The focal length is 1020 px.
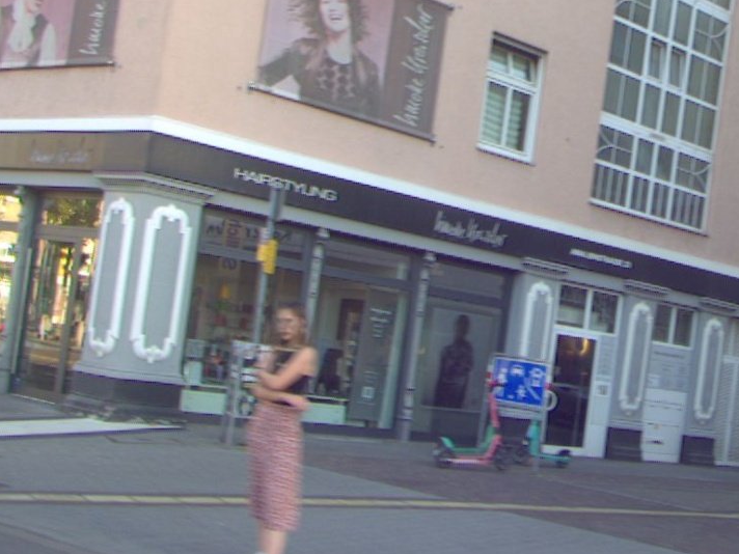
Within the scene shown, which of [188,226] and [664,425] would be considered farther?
[664,425]

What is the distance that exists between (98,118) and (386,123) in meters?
4.08

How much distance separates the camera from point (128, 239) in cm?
1444

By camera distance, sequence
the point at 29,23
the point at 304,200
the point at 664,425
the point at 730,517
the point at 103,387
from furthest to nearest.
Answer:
the point at 664,425 > the point at 29,23 > the point at 304,200 > the point at 103,387 > the point at 730,517

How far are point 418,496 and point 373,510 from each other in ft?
4.72

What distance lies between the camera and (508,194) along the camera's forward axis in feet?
56.6

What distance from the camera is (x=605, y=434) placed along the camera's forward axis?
1851 cm

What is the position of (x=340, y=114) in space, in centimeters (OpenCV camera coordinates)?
(-36, -231, 1579)

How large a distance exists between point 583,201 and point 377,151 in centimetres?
416

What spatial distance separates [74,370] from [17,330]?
82.8 inches

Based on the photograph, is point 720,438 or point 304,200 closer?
point 304,200

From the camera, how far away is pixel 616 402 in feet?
60.6

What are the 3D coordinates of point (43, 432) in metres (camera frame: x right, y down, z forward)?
(-3.74, 1.77, 12.81)

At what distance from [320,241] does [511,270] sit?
359 cm

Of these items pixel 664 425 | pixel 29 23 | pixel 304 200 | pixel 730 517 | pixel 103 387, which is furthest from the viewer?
pixel 664 425

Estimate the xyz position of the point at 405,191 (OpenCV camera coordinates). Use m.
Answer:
(0.61, -1.29, 16.23)

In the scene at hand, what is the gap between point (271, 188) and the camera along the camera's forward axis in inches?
598

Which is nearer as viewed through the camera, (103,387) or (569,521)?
(569,521)

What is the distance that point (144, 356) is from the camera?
14.4 meters

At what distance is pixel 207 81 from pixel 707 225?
10.2 metres

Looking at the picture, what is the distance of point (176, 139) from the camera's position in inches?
575

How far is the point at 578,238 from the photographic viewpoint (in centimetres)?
1791

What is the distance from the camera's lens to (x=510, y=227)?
1715 centimetres
